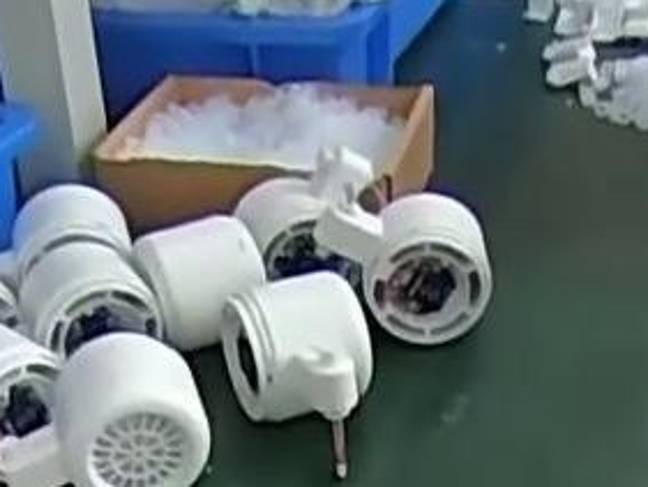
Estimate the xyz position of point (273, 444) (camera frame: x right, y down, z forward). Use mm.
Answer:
(-22, 88, 590)

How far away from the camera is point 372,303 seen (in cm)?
65.6

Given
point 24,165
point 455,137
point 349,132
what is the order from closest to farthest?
point 24,165 < point 349,132 < point 455,137

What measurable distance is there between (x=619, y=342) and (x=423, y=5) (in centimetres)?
60.9

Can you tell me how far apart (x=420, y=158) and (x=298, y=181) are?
5.32 inches

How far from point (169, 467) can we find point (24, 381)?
0.241 ft

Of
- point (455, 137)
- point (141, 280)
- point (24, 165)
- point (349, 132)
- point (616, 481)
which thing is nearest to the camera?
point (616, 481)

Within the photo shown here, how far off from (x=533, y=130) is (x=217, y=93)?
22.7cm

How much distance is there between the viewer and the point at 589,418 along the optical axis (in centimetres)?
59.2

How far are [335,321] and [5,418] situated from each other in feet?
0.481

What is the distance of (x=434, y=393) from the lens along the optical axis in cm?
62.1

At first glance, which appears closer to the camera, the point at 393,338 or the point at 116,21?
the point at 393,338

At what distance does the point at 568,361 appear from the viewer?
2.051 feet

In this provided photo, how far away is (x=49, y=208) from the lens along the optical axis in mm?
701

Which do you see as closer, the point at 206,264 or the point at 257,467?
the point at 257,467

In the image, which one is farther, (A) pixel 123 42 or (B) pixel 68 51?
(A) pixel 123 42

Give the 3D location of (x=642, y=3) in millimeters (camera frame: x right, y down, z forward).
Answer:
(266, -200, 1158)

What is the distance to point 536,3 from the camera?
117.8 cm

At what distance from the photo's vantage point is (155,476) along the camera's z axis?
546 mm

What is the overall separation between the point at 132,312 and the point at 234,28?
309 mm

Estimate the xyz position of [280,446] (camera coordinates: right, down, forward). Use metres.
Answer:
(-0.019, 0.089, 0.588)

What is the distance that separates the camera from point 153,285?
2.072ft

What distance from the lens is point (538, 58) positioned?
41.84 inches
